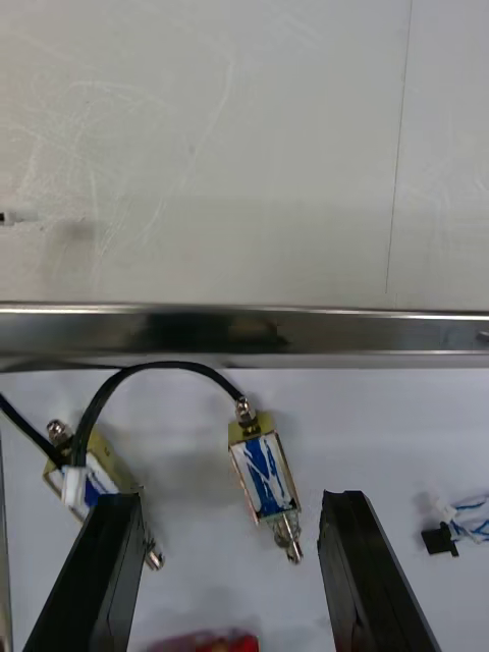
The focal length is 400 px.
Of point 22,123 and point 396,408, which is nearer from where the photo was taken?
point 22,123

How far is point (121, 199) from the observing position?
118 millimetres

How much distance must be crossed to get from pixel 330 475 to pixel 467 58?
0.146 metres

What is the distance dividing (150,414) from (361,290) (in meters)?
0.080

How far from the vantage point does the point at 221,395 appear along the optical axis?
0.428 feet

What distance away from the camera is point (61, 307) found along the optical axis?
0.090m

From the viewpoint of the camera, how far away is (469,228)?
136mm

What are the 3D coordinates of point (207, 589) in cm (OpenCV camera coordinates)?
(-1.0, 9.7, 14.1)

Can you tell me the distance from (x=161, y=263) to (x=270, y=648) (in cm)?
14.9

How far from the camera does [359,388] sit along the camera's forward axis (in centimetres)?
13.9

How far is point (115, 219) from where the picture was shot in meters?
0.119

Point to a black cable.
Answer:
(167,365)

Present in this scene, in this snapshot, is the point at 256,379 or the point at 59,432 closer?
the point at 59,432

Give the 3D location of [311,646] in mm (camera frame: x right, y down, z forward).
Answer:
(29, 127, 152)

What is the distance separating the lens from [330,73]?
121mm

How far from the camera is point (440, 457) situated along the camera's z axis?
14.8 cm

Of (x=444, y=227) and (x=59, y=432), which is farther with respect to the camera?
(x=444, y=227)
